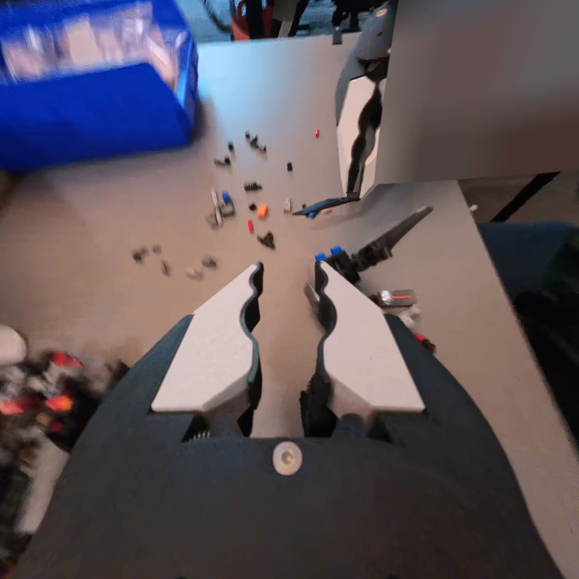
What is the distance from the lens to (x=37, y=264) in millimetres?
279

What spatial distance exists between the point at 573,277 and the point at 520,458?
180 millimetres

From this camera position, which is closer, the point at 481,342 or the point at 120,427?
the point at 120,427

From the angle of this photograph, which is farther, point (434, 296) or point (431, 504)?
point (434, 296)

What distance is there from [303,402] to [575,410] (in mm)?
244

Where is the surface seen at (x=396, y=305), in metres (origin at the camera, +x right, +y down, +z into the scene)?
(0.099, 0.015, 0.225)

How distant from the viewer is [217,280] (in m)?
0.254

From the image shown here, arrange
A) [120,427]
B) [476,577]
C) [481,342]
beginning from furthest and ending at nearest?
[481,342], [120,427], [476,577]

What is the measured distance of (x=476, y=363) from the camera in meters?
0.201

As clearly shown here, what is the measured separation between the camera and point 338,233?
0.268 metres

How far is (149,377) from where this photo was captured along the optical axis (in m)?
0.069

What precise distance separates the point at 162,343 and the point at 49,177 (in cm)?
43.1

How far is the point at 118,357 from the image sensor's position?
8.92 inches

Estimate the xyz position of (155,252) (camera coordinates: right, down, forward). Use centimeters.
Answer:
(-15.1, -4.2, 27.4)

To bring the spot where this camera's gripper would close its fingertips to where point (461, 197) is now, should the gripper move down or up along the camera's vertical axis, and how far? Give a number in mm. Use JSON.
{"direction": "up", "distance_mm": 89}

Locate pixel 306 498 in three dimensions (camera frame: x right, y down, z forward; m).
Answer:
(0.003, 0.038, 0.044)

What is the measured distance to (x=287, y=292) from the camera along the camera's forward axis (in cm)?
24.2

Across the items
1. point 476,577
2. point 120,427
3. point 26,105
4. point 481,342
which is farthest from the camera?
point 26,105

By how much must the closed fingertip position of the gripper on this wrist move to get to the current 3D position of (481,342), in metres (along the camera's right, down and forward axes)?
(0.165, 0.061, 0.057)

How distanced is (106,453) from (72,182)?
0.423m

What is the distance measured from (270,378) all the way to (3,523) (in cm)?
18.4

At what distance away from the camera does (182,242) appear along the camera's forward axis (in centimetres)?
27.8

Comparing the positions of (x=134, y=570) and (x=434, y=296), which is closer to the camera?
(x=134, y=570)

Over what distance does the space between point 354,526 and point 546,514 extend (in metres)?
0.223

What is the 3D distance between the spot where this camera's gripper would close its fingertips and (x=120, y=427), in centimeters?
11.3

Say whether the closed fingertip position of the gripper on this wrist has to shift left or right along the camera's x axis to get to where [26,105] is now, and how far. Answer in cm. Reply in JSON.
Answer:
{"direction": "left", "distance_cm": 29.6}

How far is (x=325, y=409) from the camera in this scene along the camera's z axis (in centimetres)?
18.9
